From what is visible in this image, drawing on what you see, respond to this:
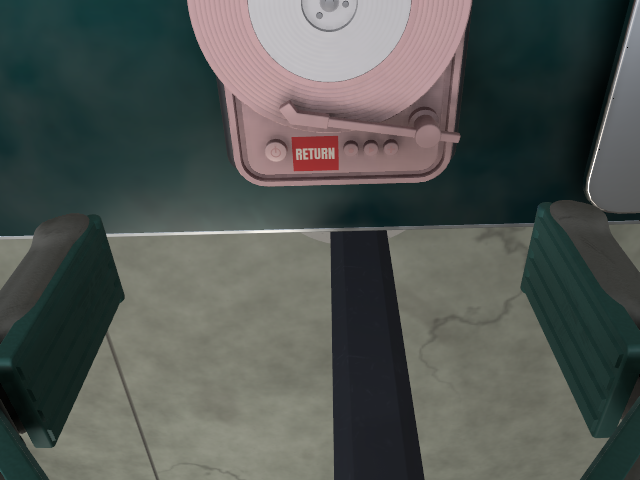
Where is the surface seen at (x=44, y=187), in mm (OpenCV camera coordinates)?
(-141, -27, 298)

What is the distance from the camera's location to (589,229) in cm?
11.7

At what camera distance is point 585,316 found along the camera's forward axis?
0.107 meters

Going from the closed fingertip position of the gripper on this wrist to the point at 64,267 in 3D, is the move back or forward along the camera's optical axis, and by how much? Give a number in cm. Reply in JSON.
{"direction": "back", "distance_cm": 2.2}

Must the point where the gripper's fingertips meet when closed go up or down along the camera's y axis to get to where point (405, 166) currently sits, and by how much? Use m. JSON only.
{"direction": "up", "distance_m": 0.031}

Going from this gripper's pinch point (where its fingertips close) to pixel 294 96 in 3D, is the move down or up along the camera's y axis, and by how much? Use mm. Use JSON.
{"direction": "up", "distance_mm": 53}

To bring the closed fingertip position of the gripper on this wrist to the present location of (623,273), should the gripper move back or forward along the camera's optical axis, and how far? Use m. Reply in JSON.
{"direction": "back", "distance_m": 0.030}

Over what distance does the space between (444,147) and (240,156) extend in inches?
3.13

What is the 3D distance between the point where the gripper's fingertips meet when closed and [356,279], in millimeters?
668

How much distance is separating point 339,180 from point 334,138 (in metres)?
0.019

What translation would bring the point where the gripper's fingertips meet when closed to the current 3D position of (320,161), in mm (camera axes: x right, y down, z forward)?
(0, -33, 93)

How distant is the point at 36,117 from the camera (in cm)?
27.5

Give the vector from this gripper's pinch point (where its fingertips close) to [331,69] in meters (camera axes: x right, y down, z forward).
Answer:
(0.004, -0.061, 0.063)

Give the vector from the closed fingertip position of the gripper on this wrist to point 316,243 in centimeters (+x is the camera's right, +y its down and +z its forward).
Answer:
(-0.7, 0.5, 112.4)

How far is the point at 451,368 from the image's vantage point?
149.1 centimetres

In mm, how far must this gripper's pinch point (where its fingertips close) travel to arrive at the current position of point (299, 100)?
87

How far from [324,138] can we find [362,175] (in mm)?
23

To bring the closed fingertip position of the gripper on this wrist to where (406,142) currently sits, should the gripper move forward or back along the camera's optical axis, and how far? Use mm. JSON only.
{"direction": "forward", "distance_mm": 88}

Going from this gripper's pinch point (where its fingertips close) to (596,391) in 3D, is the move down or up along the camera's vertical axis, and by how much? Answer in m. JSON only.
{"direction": "down", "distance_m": 0.024}

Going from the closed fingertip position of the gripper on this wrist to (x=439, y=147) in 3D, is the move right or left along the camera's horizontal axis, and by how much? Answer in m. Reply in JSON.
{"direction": "right", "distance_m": 0.047}
